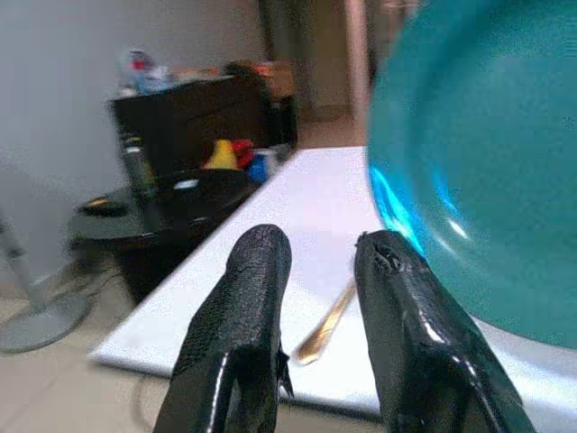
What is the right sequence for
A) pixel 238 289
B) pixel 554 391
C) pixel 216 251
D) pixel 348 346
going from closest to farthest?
pixel 238 289 → pixel 554 391 → pixel 348 346 → pixel 216 251

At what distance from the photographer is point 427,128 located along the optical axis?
219mm

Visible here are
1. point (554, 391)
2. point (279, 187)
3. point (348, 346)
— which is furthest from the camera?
point (279, 187)

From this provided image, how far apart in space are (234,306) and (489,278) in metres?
0.182

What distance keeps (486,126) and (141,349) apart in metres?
0.335

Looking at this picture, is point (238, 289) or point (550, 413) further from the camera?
point (550, 413)

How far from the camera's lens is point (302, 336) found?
32.7 cm

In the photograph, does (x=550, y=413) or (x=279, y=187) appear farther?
(x=279, y=187)

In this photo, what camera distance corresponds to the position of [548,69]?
0.595ft

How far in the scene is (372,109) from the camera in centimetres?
22.3

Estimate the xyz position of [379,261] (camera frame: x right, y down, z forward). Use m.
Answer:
(0.019, 0.009, 0.080)

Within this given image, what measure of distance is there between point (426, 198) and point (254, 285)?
17.4 cm

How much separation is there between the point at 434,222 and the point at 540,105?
80mm

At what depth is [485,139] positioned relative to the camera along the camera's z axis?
7.94 inches

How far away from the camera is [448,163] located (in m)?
0.214

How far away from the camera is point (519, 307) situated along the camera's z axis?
18.8 cm

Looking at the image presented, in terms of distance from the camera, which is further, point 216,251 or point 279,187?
point 279,187

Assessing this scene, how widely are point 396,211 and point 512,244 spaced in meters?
0.063

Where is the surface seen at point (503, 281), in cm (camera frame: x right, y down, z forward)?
(11.4, 3.4, 19.7)

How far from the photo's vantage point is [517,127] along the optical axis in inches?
7.56

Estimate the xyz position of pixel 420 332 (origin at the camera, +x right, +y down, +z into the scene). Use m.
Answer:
(0.021, 0.019, 0.061)

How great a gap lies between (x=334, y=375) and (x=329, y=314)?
6.9cm

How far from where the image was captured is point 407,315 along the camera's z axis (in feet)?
0.210
